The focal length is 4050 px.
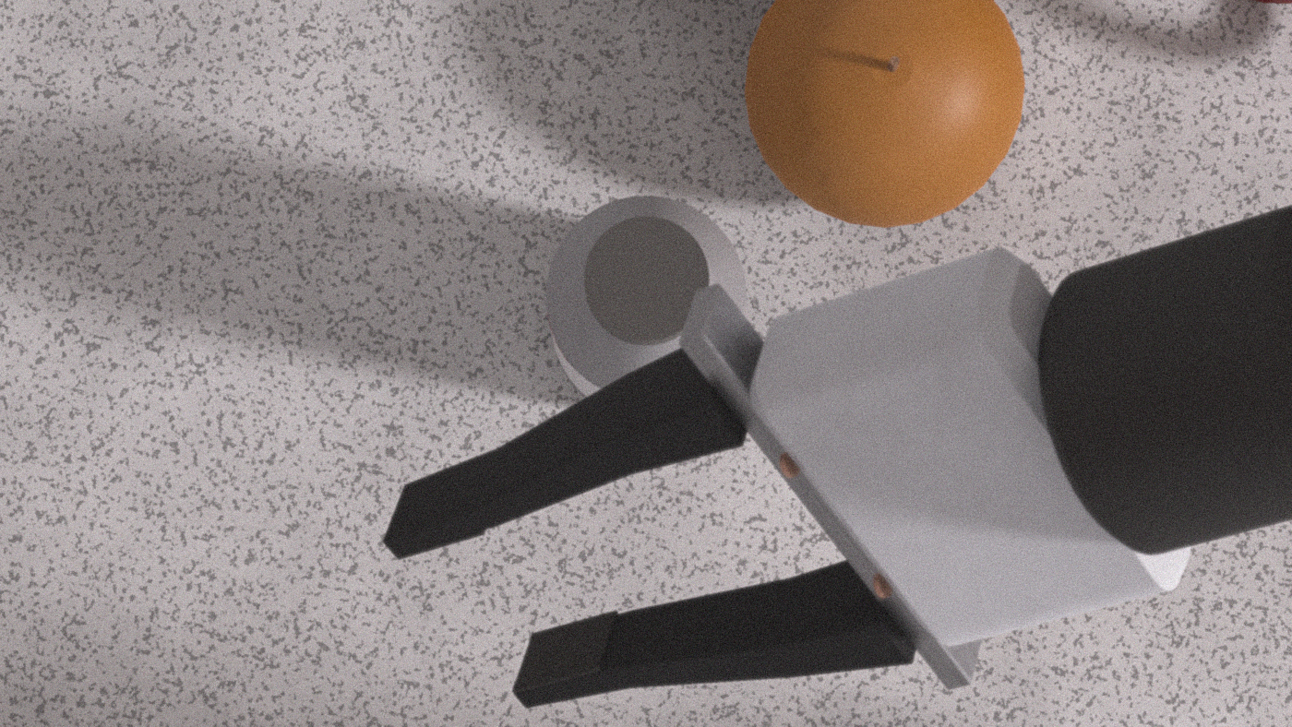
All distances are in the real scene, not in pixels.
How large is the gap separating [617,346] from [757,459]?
11.7 centimetres

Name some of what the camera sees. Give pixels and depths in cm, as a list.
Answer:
- bottle (633,285): 96.7 cm

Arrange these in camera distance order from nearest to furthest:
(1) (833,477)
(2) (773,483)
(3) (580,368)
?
(1) (833,477), (3) (580,368), (2) (773,483)

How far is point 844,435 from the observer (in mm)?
737

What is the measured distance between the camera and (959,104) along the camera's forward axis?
40.87 inches

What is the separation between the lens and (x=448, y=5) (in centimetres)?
110.4

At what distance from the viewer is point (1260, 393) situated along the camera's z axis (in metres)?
0.69

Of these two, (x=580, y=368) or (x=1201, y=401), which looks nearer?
(x=1201, y=401)

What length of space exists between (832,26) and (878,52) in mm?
14

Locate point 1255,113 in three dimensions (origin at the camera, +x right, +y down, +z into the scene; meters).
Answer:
(0.166, -0.068, 1.102)

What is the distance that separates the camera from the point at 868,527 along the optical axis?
29.60 inches

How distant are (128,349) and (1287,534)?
0.32 metres

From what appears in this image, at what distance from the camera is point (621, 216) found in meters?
1.00

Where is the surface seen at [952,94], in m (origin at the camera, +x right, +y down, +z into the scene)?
(0.079, -0.069, 1.037)

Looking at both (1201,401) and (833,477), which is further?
(833,477)

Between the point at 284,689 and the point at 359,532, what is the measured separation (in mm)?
47

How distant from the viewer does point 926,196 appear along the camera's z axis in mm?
1049

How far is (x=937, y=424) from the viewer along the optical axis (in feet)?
2.39
